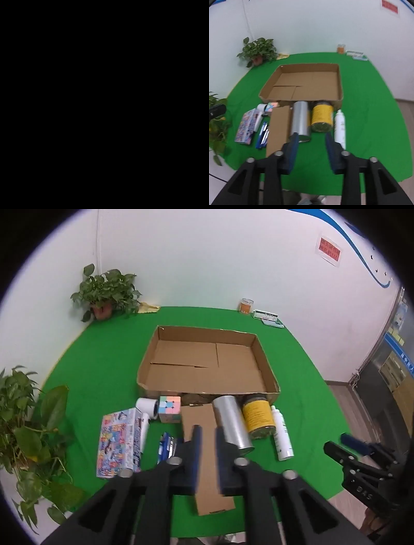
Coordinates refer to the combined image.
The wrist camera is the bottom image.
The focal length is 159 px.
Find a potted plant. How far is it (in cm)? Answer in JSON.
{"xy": [106, 294], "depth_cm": 66.0}
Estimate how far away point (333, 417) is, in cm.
42.2
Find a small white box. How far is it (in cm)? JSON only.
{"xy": [266, 315], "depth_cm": 90.3}
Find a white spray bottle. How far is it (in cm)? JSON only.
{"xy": [282, 434], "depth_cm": 36.1}
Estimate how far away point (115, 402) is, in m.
0.46
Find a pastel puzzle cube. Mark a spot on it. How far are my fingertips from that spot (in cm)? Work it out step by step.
Where the fingertips would meet: at (207, 428), depth ≈ 13.1 cm
Pastel puzzle cube: at (170, 408), depth ≈ 39.2 cm
Forward = object depth − fingertip depth = 39.2 − 13.1 = 26.1 cm
Right of the fingertips ≈ -9.4 cm
Down from the fingertips ≈ 2.1 cm
Straight-line distance = √(forward² + right² + down²) = √(26.1² + (-9.4)² + 2.1²) = 27.8 cm
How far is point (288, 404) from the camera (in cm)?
46.9
